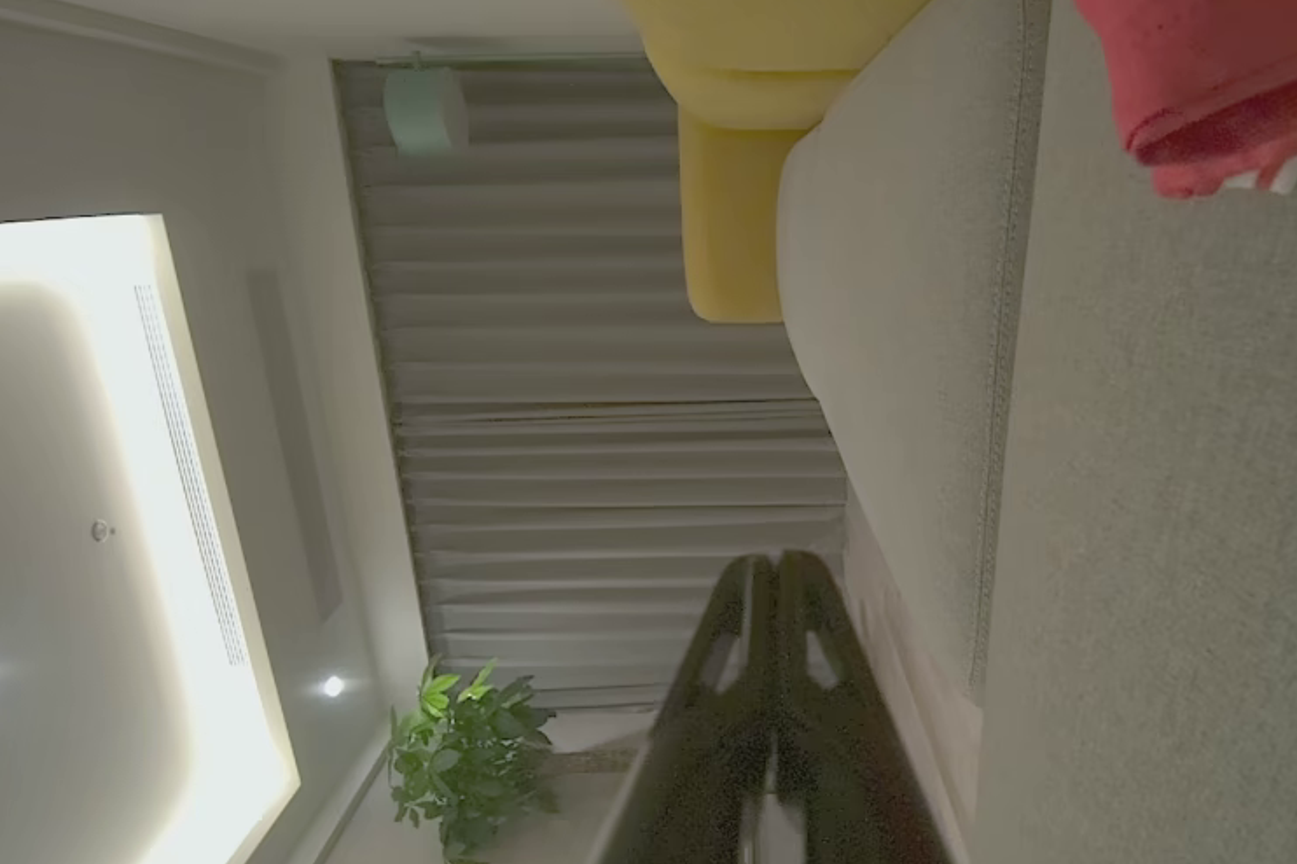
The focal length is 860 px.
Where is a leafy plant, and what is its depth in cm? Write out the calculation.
Position in the image: (465, 754)
Endpoints: (401, 815), (536, 707)
Apparent size = √((536 - 401)² + (815 - 707)²) = 173 px
True size ≈ 72.1 cm
Distance = focal length × true size / apparent size = 860 × 72.1 / 173 = 358.4 cm
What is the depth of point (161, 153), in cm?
267.8
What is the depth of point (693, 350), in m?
3.579
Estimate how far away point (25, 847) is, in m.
2.389
